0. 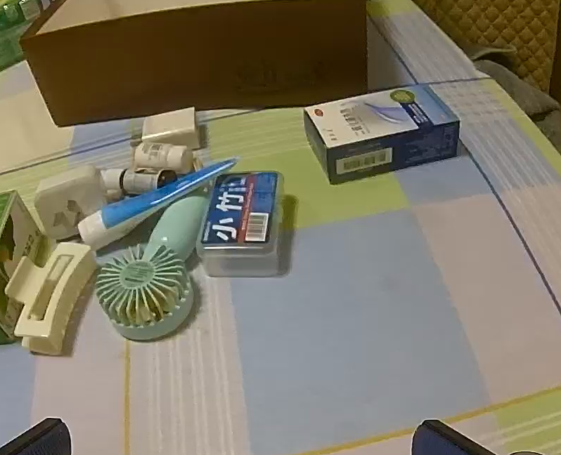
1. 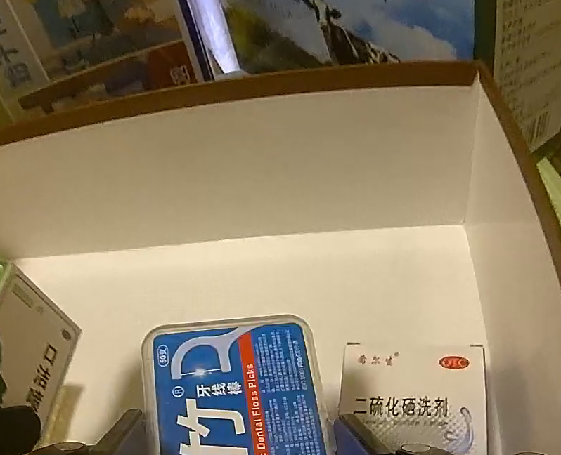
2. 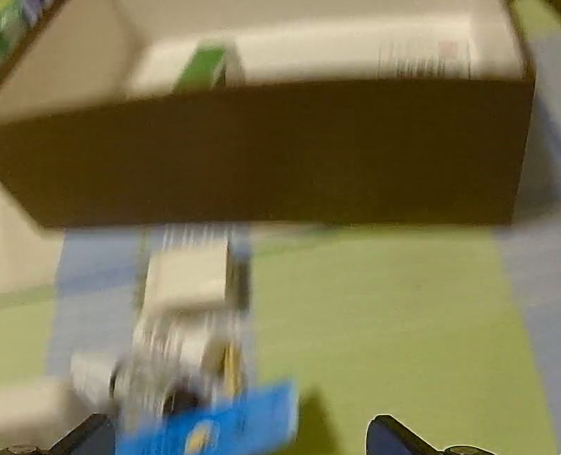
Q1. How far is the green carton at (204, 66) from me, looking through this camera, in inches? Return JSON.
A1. {"value_in": 14.6}

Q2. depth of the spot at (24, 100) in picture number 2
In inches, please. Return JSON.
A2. {"value_in": 14.2}

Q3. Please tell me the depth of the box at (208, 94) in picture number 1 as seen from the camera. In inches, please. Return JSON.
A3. {"value_in": 10.1}

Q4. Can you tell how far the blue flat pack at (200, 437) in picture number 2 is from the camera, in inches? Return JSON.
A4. {"value_in": 9.2}

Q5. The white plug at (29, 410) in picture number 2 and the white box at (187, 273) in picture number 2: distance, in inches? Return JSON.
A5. {"value_in": 4.7}

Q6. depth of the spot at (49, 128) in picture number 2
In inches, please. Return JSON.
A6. {"value_in": 11.1}

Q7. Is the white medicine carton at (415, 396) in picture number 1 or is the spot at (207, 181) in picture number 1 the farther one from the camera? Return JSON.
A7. {"value": "spot at (207, 181) in picture number 1"}

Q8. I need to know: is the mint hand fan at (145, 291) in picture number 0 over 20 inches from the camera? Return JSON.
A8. {"value": false}

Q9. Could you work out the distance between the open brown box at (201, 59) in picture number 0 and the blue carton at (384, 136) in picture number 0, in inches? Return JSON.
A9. {"value_in": 7.6}

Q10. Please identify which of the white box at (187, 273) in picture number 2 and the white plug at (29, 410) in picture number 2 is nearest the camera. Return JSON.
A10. {"value": "white plug"}

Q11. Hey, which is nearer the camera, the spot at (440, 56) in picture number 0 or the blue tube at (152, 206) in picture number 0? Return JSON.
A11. {"value": "blue tube at (152, 206) in picture number 0"}

